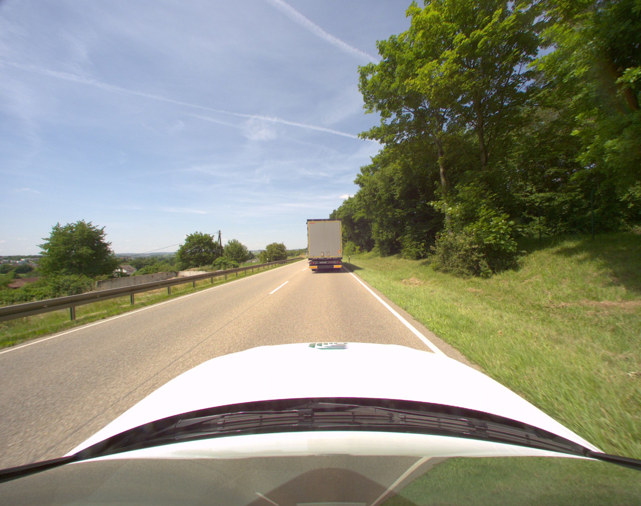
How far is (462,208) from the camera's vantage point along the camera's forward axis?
39.6ft

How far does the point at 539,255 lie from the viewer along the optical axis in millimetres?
10982

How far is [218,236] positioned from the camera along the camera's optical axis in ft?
164

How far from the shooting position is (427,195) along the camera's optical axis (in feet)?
67.9

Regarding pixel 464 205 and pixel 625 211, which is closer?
pixel 464 205

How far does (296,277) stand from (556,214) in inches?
736

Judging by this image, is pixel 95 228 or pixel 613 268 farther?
pixel 95 228

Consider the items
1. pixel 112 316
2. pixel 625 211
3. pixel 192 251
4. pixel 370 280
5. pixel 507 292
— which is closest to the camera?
pixel 112 316

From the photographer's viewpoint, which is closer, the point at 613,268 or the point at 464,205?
the point at 613,268

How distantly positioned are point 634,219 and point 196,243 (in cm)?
5480

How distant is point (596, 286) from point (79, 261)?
204 ft

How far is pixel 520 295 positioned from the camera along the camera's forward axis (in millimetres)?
7411

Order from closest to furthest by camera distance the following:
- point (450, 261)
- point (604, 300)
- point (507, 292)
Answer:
point (604, 300) < point (507, 292) < point (450, 261)

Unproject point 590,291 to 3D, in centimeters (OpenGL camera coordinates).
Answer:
(743, -109, -670)

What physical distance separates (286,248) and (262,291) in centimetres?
3926

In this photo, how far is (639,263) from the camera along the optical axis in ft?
23.7

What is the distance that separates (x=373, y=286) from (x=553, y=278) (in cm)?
618

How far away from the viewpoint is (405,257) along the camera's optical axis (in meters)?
26.9

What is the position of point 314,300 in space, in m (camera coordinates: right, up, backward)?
(-0.34, -1.52, -7.53)

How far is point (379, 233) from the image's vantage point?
115ft

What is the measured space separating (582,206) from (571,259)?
32.1 ft

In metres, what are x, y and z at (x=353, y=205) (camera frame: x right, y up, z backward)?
(5.87, 9.43, -50.29)

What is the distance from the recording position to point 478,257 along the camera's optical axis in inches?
429
